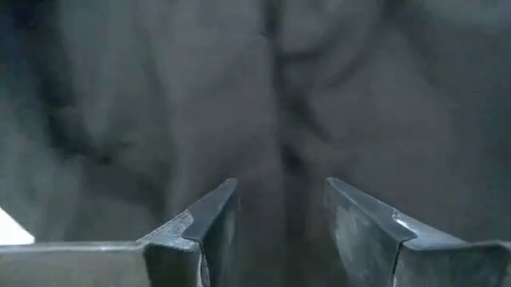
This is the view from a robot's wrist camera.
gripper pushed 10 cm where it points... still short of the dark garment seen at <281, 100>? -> No
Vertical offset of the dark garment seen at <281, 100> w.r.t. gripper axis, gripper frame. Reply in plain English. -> Go 2.8 cm up.
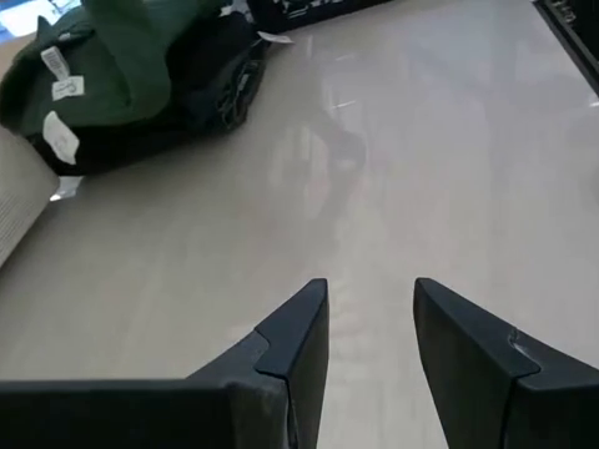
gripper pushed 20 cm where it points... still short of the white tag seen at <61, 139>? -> Yes
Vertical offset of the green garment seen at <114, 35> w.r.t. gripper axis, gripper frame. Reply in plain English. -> Go 9.9 cm up.
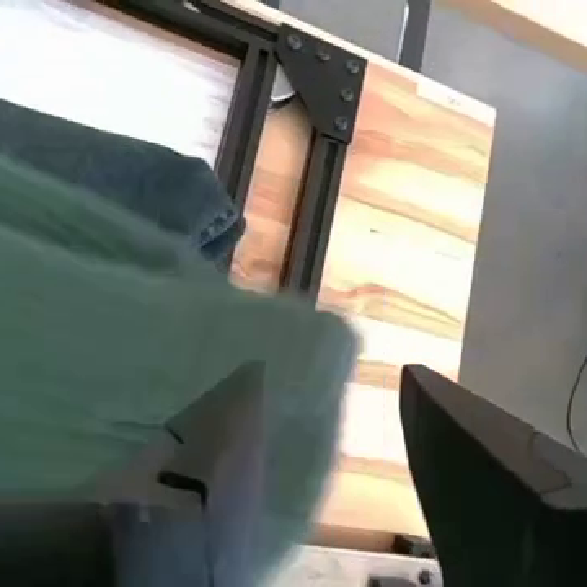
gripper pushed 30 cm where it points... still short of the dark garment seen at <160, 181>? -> No
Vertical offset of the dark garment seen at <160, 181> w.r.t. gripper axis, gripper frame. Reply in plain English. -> Go 1.6 cm up.
